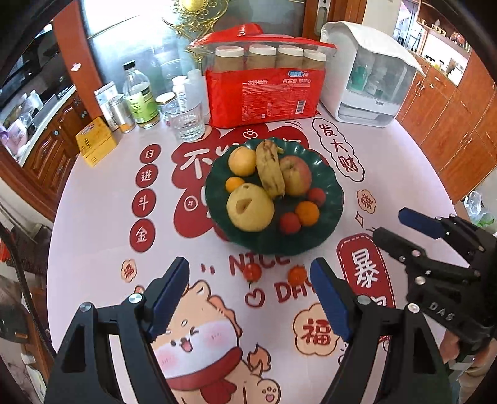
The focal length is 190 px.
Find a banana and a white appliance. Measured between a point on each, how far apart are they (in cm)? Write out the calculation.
Banana: at (266, 152), depth ≈ 28.5 cm
White appliance: at (370, 72), depth ≈ 30.8 cm
Offset in the image plane ≈ 37.9 cm
Depth offset = 30.8 − 28.5 = 2.3 cm
Total distance = √(offset in the image plane² + depth offset²) = √(37.9² + 2.3²) = 38.0 cm
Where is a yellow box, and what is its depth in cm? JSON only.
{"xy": [95, 142], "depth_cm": 35.5}
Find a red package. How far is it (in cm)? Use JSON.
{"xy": [249, 96], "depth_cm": 34.5}
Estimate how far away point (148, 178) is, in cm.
35.4
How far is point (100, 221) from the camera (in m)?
0.307
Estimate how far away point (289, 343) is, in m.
0.223
